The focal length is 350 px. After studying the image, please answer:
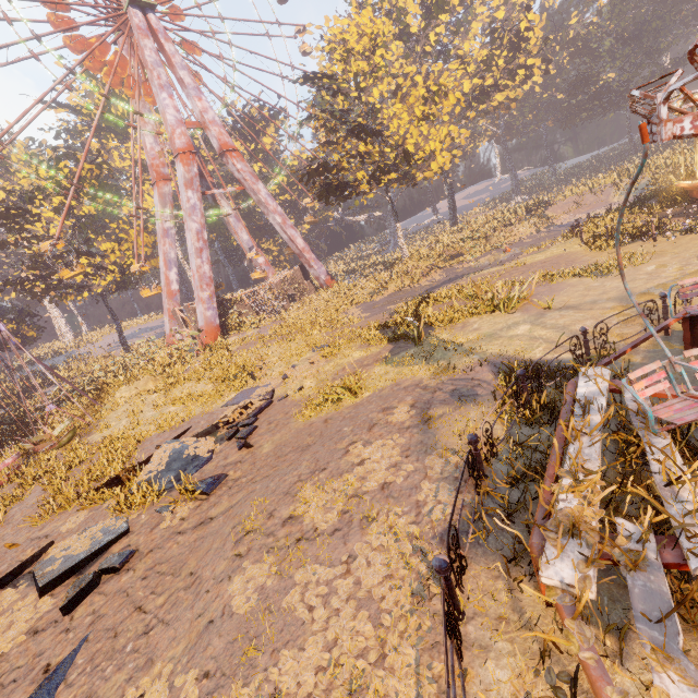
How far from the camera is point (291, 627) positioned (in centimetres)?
395

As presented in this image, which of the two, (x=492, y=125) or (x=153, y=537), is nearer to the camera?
(x=153, y=537)

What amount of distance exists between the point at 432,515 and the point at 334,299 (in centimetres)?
2780

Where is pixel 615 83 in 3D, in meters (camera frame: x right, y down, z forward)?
(33.21, -33.08, 43.47)

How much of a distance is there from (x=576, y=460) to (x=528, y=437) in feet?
6.04

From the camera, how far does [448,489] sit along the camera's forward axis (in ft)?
16.7

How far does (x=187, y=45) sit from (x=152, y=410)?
1450 inches

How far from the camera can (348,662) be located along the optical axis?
338 centimetres

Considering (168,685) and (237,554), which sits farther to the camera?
(237,554)

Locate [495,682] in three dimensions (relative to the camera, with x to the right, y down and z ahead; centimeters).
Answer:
(123, 279, 293)

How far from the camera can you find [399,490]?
545 cm

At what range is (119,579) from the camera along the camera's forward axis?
621 cm

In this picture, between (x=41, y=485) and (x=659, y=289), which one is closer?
(x=659, y=289)

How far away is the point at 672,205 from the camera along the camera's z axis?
1853cm

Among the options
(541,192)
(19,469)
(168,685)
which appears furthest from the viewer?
(541,192)

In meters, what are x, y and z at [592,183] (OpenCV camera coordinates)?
(24.42, -16.56, 34.97)

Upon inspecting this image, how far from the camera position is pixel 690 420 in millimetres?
3119

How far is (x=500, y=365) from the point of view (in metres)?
8.24

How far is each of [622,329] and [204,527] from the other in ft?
33.8

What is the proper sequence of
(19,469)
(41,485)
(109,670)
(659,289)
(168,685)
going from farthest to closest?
(19,469), (41,485), (659,289), (109,670), (168,685)

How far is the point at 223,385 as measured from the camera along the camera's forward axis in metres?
15.4

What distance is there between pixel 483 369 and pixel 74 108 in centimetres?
6691

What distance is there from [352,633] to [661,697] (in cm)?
258
